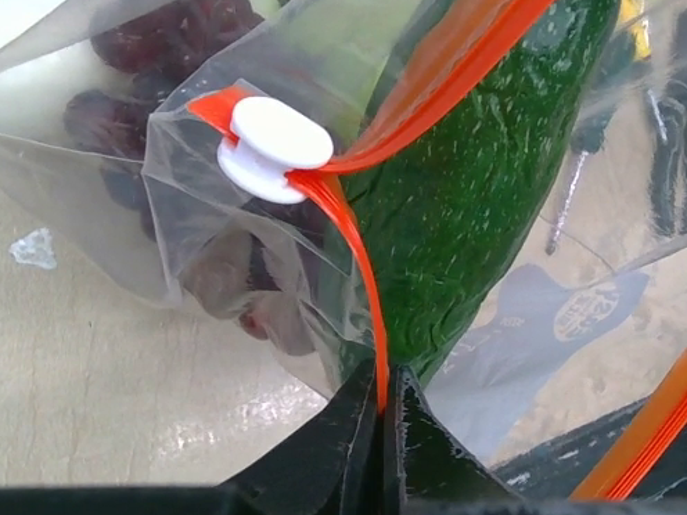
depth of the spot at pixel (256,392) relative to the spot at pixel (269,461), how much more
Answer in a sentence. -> That's about 8.8 inches.
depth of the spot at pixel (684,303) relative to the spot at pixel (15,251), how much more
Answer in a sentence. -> That's about 7.1 inches.
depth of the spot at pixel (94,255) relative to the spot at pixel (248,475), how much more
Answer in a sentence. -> That's about 7.8 inches.
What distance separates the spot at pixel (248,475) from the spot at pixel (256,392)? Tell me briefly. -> roughly 9.3 inches
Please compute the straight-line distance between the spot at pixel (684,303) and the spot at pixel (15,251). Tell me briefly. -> Roughly 17.7 inches.
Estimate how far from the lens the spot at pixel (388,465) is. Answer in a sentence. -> The depth is 3.2 inches.
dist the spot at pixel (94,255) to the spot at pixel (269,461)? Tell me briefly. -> Somewhere around 8.5 inches.
